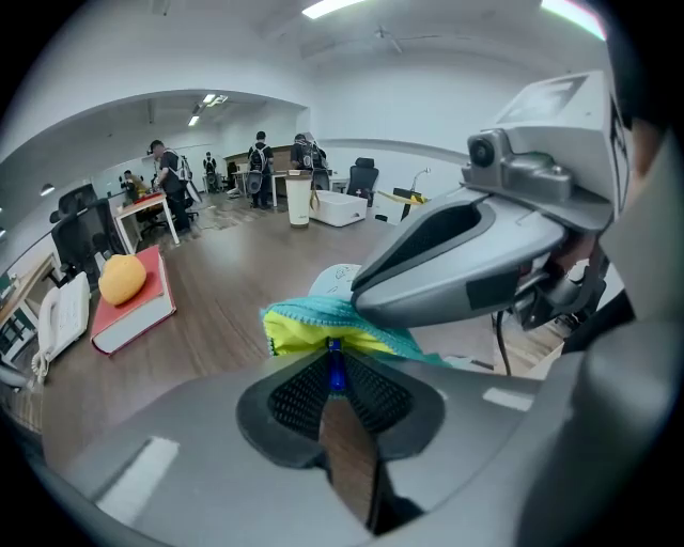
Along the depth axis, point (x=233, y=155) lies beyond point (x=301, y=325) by 4.010 meters.
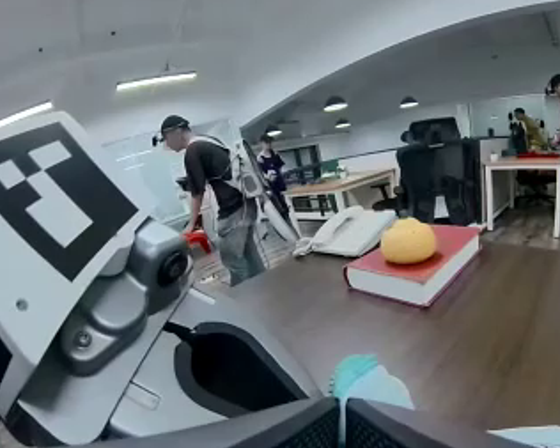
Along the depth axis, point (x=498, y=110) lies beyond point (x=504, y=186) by 1.579 meters.
